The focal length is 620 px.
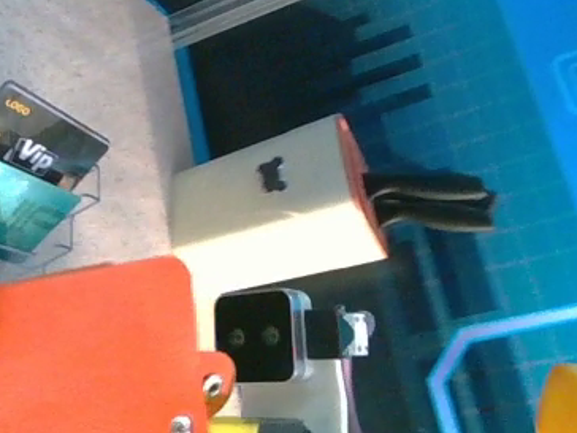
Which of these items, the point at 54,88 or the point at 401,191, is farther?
the point at 401,191

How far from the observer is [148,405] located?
16.6 centimetres

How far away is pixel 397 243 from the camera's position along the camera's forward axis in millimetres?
771

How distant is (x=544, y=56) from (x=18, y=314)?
2.424 ft

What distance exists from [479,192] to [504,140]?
161mm

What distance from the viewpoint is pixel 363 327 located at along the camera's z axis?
311 mm

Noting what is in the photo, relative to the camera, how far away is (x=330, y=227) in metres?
0.626

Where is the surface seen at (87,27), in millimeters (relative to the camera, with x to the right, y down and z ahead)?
(-205, -193, 603)

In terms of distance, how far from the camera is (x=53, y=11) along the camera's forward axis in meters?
0.545

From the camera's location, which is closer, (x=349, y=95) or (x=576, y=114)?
(x=576, y=114)

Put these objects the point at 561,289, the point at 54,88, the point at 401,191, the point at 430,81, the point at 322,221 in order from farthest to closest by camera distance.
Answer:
the point at 430,81 → the point at 561,289 → the point at 401,191 → the point at 322,221 → the point at 54,88

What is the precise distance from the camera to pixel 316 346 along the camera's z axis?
0.286 metres

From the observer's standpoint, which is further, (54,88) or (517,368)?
(517,368)

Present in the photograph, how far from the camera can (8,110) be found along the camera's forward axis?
0.283 meters

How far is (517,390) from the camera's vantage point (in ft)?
2.331

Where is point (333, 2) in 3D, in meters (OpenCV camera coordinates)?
(0.062, -0.295, 0.841)

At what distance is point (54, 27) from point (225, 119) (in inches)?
13.66

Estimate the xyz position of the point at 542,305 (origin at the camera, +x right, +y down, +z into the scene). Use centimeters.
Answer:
(27.6, 9.5, 71.5)

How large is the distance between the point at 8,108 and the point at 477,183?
46.5cm

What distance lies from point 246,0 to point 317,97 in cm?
17.5

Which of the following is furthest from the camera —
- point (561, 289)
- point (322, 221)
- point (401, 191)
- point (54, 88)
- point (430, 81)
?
point (430, 81)

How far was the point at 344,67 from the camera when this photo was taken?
0.824 meters

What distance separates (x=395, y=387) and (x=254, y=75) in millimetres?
447
